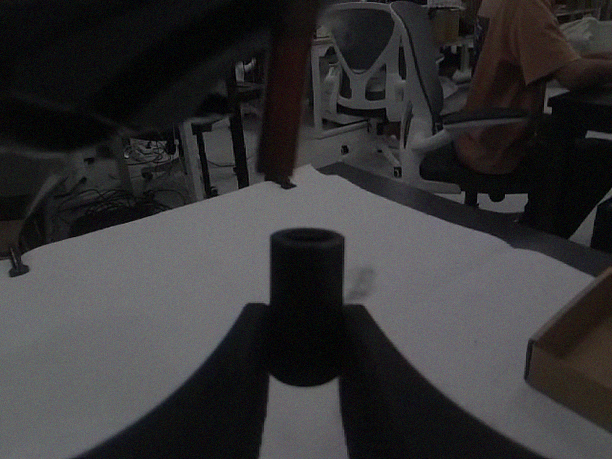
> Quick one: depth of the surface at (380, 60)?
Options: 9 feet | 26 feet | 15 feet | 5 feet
9 feet
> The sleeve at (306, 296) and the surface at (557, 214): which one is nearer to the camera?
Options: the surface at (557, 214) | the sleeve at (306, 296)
the sleeve at (306, 296)
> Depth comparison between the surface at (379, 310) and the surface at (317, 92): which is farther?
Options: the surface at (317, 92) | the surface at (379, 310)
the surface at (317, 92)
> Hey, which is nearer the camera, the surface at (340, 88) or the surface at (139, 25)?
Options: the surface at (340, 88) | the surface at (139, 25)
the surface at (139, 25)
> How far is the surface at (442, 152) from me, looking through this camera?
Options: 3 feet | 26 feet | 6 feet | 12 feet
6 feet
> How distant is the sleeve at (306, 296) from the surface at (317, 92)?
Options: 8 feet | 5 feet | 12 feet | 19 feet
12 feet
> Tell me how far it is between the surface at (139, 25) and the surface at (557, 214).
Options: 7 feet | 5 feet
5 feet
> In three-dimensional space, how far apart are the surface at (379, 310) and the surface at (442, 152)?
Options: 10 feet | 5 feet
5 feet
